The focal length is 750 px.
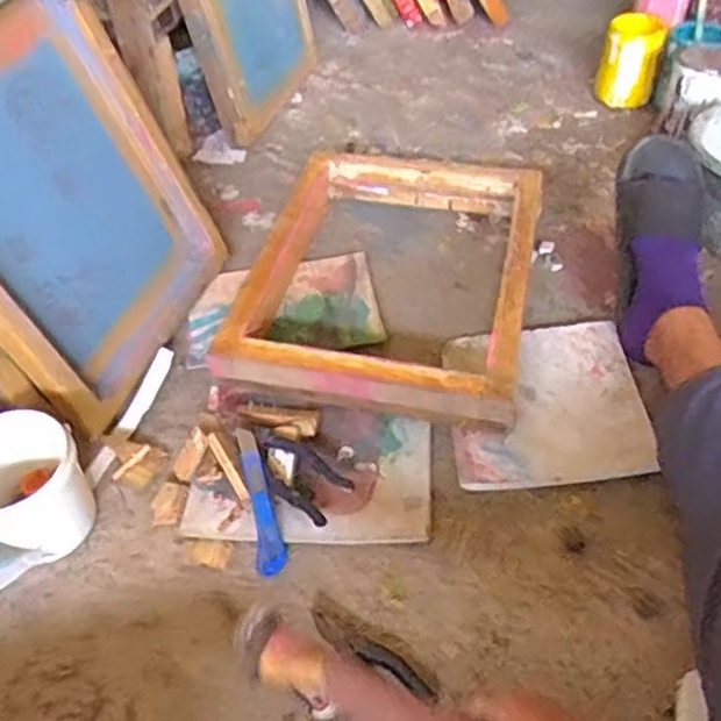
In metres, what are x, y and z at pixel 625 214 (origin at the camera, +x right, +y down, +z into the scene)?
(0.336, -0.186, 0.953)

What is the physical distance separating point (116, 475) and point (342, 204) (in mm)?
547

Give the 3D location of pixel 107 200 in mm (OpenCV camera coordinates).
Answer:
(-315, -199, 933)

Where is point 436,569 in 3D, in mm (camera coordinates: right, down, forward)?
(79, 217, 781)

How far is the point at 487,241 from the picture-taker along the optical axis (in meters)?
1.112

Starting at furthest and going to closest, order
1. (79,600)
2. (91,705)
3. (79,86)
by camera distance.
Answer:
(79,86) → (79,600) → (91,705)

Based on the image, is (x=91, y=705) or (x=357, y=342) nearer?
(x=91, y=705)

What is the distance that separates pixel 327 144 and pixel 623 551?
0.820 metres

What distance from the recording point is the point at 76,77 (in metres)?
0.865

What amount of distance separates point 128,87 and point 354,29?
75.1cm

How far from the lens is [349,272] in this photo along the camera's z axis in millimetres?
1059

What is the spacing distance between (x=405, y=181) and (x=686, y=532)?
0.649 metres

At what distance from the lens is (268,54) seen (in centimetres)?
128.5

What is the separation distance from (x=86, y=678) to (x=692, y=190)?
0.866 meters

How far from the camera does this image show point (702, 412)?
0.754 meters

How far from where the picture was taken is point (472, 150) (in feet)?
4.119

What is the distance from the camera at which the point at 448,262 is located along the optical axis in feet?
3.592

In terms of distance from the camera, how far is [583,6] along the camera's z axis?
1.529 meters

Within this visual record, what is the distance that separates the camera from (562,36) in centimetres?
145.3

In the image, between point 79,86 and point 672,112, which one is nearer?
point 79,86

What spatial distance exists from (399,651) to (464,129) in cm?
89.1

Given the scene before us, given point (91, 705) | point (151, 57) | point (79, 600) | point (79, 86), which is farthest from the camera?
point (151, 57)

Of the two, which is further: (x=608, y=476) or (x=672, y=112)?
(x=672, y=112)
